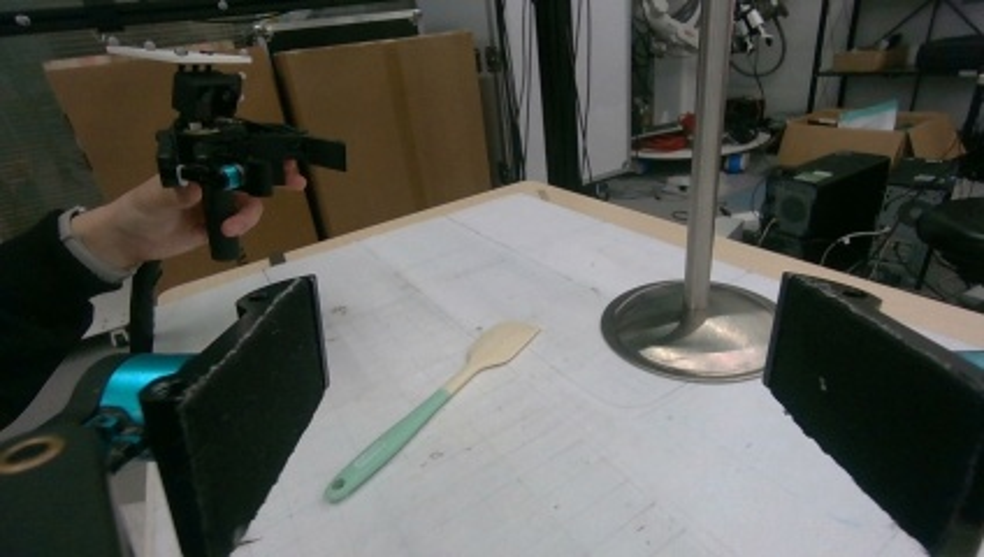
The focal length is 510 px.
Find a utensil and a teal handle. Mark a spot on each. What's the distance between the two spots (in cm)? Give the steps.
Utensil: at (504, 342), depth ≈ 41.6 cm
Teal handle: at (381, 451), depth ≈ 31.4 cm
Offset across the image ≈ 9.7 cm
Depth offset = 41.6 - 31.4 = 10.2 cm
Straight-line distance = √(offset across the image² + depth offset²) = √(9.7² + 10.2²) = 14.1 cm
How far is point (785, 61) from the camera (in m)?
3.286
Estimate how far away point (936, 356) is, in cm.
6.1
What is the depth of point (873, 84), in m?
3.009
